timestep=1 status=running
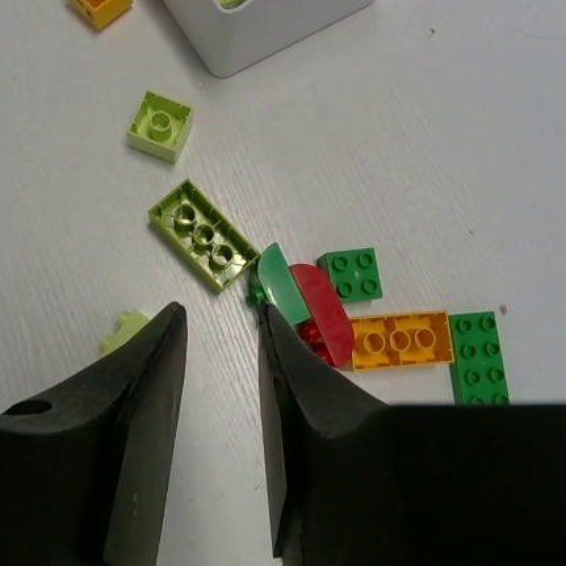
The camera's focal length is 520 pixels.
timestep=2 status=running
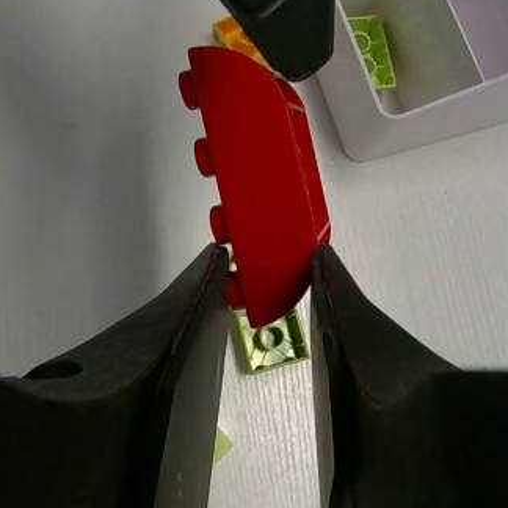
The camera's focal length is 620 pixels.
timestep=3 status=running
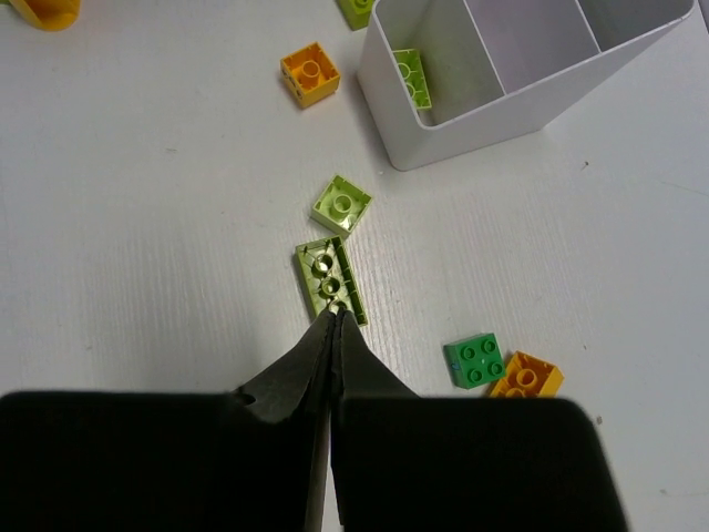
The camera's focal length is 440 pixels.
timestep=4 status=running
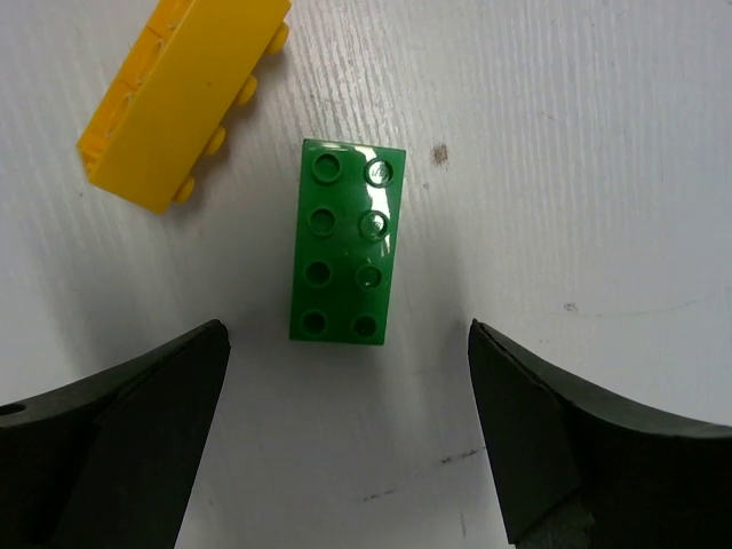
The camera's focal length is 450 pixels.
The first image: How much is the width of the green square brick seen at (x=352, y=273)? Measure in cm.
3.0
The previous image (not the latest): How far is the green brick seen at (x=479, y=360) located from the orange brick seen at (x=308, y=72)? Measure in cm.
24.3
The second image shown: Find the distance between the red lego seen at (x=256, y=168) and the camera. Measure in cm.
13.4
